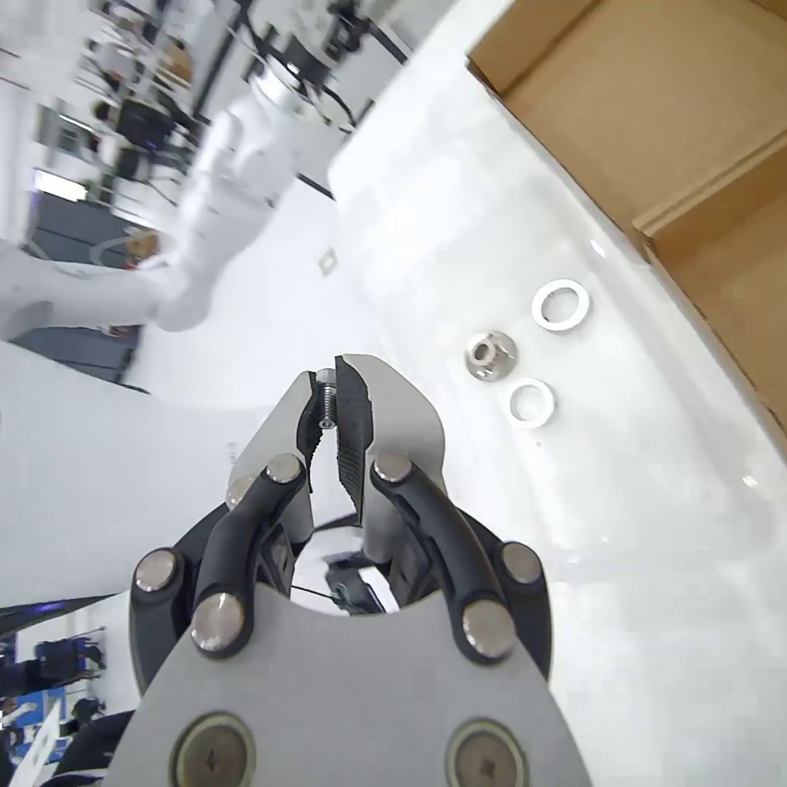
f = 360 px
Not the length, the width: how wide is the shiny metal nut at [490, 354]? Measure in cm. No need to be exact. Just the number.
5

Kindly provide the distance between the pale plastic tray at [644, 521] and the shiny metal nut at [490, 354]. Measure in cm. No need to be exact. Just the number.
20

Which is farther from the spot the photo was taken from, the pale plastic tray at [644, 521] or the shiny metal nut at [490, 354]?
shiny metal nut

